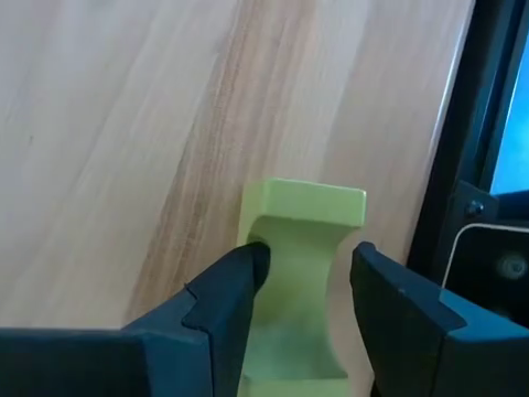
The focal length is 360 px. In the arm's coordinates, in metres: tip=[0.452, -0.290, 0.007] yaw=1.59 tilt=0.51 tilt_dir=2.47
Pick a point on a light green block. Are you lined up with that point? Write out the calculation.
Light green block: pixel (300, 270)
Where the gripper would land: (297, 264)
Error right in the picture: about -0.002 m
Error up in the picture: about -0.001 m
Picture right, in the arm's axes = (cos(yaw), sin(yaw)) = (cos(1.59), sin(1.59)) = (-0.019, 1.000)
Picture up, in the arm's axes = (-sin(yaw), cos(yaw)) = (-1.000, -0.019)
Move = error right * picture right + error up * picture up = -0.002 * (-0.019, 1.000) + (-0.001) * (-1.000, -0.019) = (0.001, -0.002) m
New position = tip + move = (0.452, -0.290) + (0.001, -0.002) = (0.453, -0.292) m
Distance to move = sqrt(0.001^2 + (-0.002)^2) = 0.002 m
Lined up (within 0.02 m)? 0.002 < 0.02, so yes
